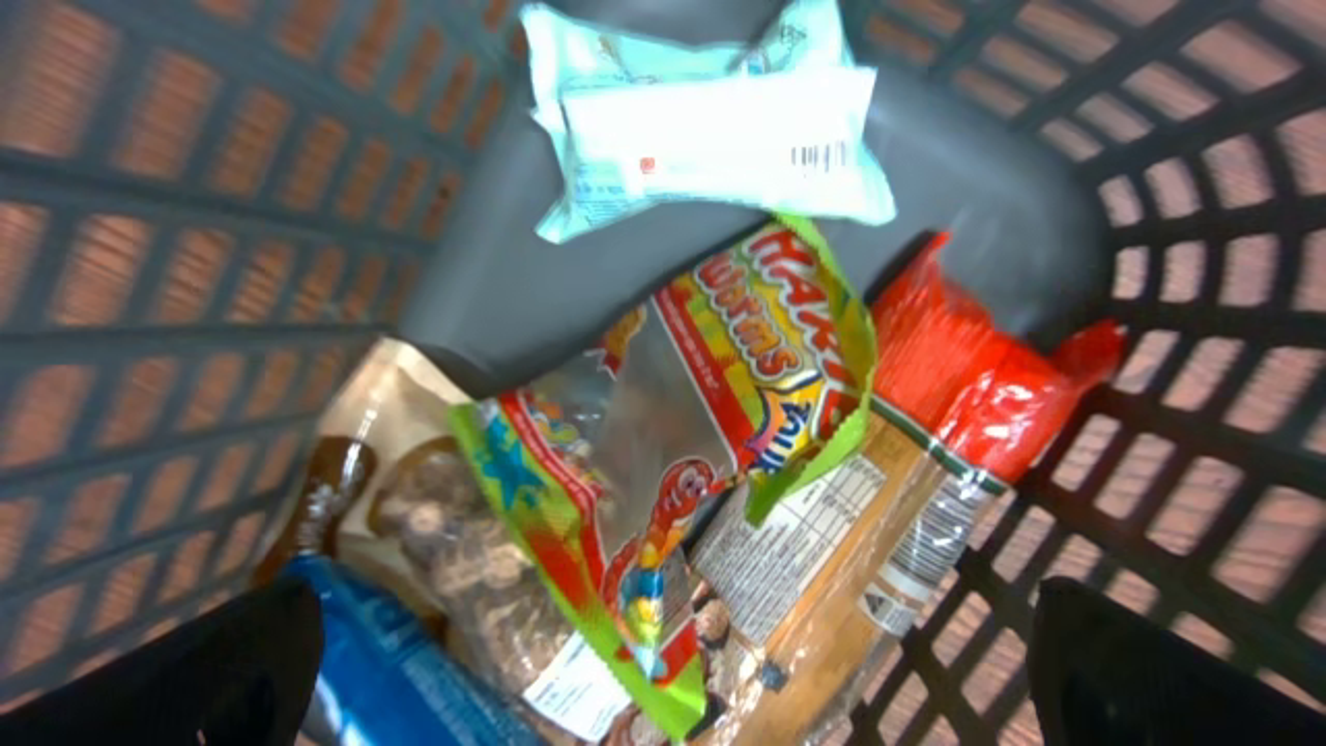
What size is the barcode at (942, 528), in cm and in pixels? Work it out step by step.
Actual size ≈ 3.7 cm
Edges: (912, 576), (971, 484)
Apparent size = √((971 - 912)² + (576 - 484)²) = 109 px
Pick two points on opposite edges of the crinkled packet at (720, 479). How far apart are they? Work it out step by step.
Actual size ≈ 12.1 cm
Edges: (550, 584), (861, 393)
Apparent size = √((861 - 550)² + (584 - 393)²) = 365 px
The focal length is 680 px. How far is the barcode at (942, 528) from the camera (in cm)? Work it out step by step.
Depth = focal length · actual size / apparent size = 680 · 3.7 / 109 = 23.1 cm
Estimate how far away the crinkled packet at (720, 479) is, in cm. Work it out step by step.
Depth = focal length · actual size / apparent size = 680 · 12.1 / 365 = 22.5 cm
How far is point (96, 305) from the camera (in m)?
0.143
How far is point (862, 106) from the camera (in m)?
0.220
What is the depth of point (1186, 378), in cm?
19.3
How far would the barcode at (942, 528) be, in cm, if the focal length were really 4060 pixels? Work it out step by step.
Depth = focal length · actual size / apparent size = 4060 · 3.7 / 109 = 137.8 cm
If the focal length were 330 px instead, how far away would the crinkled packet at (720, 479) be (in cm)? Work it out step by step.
Depth = focal length · actual size / apparent size = 330 · 12.1 / 365 = 10.9 cm
